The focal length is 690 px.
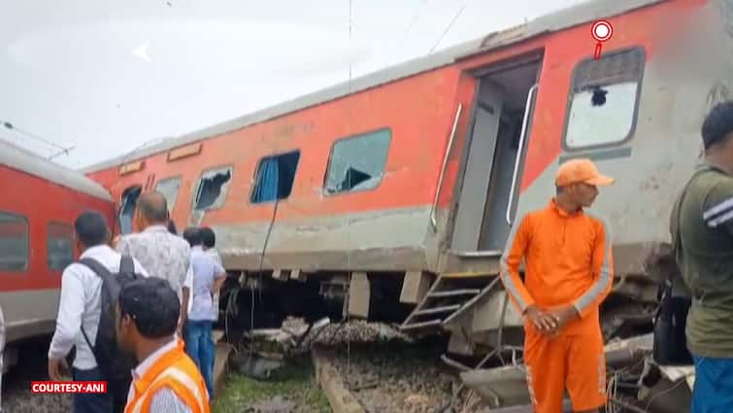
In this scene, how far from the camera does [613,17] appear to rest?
4.82 m

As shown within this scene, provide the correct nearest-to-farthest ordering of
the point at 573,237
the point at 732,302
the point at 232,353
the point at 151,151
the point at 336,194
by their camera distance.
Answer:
the point at 732,302 < the point at 573,237 < the point at 336,194 < the point at 232,353 < the point at 151,151

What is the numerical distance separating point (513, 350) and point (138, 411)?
3.35 meters

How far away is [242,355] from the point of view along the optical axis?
8328mm

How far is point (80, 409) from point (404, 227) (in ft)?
10.5

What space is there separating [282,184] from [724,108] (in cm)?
591

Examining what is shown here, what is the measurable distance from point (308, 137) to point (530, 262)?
178 inches

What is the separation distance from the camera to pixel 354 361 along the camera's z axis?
24.6 feet

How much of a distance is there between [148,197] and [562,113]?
2.92 m

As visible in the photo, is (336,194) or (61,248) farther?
(61,248)

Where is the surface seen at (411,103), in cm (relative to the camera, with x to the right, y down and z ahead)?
(41, -95, 634)

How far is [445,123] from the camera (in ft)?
19.3

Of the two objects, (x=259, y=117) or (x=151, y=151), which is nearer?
(x=259, y=117)

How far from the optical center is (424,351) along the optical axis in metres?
8.18

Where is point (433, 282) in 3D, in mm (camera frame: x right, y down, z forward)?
(562, 635, 5758)

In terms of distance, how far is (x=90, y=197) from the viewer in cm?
1023

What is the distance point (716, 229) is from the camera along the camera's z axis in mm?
2332

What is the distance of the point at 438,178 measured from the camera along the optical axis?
5742mm

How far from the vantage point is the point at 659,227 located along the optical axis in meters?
4.22

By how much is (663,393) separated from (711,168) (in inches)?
62.4

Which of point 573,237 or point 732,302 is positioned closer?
point 732,302

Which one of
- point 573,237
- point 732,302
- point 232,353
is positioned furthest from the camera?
point 232,353

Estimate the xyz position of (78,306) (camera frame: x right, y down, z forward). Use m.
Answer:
(-1.36, 0.47, 3.22)
